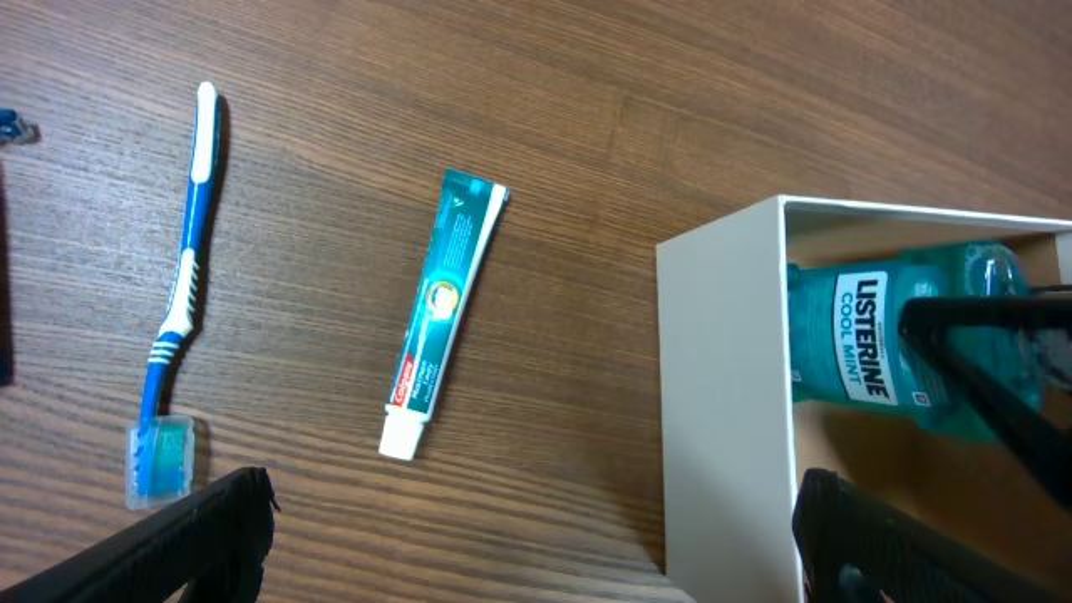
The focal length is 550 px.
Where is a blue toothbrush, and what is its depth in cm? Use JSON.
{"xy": [161, 434], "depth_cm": 22.3}
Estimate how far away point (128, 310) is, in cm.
23.5
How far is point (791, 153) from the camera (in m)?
0.349
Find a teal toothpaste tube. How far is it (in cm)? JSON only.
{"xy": [471, 198], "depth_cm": 27.6}
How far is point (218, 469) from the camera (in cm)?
23.9
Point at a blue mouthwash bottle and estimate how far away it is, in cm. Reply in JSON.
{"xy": [858, 369], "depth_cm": 22.1}
